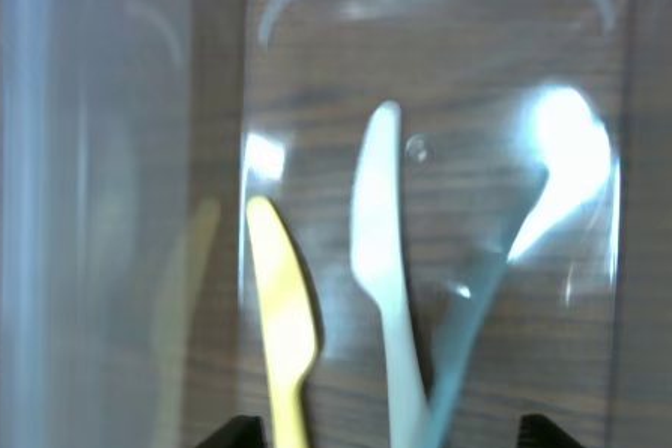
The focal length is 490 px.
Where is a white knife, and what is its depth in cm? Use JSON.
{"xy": [376, 215], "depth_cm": 20.4}
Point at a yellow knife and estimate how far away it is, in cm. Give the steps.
Pixel: (289, 332)
Endpoints: (267, 365), (313, 360)
Span in the image = √((313 - 267)² + (365 - 360)²) = 46 px
Real span ≈ 2.0 cm
Depth = focal length × real span / span in the image = 490 × 2.0 / 46 = 21.3 cm
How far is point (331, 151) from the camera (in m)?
0.211
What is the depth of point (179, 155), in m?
0.223
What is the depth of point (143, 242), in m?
0.228
